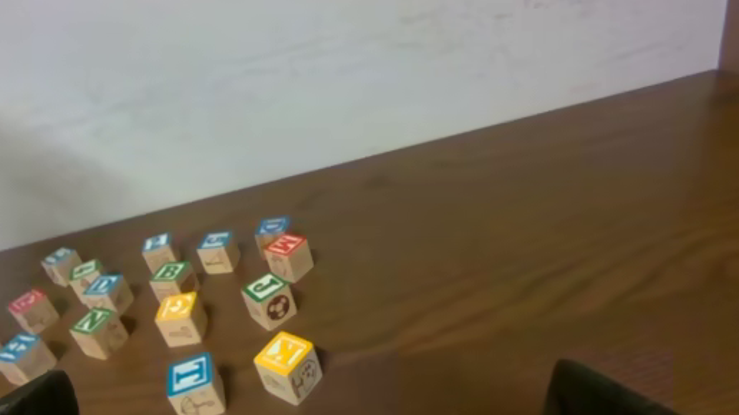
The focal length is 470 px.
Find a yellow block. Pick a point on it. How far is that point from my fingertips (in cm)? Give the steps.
Where the fingertips would meet: pixel (301, 411), depth ≈ 9.5 cm
Yellow block: pixel (285, 351), depth ≈ 30.1 cm
Ahead = object depth − fingertip depth = 30.1 − 9.5 = 20.6 cm
Right of the fingertips ≈ -1.0 cm
Down from the fingertips ≈ 3.6 cm
Distance = √(ahead² + right² + down²) = √(20.6² + (-1.0)² + 3.6²) = 20.9 cm
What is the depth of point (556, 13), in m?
0.560
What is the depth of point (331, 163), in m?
0.626
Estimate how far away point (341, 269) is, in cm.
41.7
